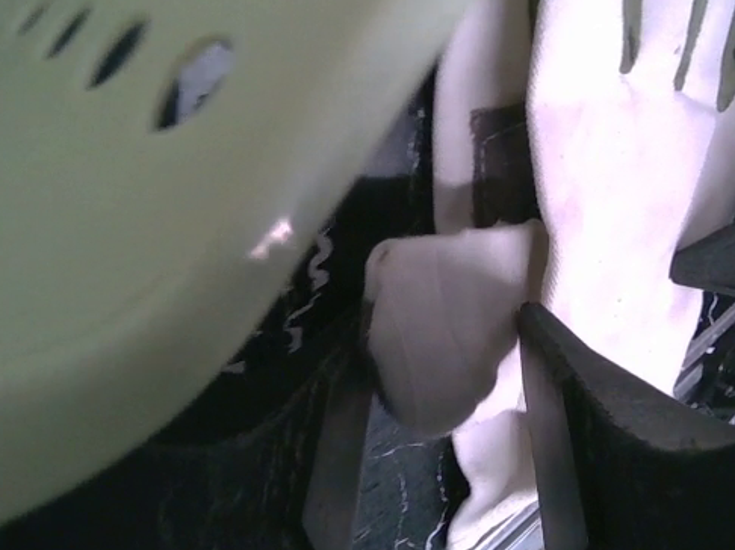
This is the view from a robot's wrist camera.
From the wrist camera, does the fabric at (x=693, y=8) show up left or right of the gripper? right
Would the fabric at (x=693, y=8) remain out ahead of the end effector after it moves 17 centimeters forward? no
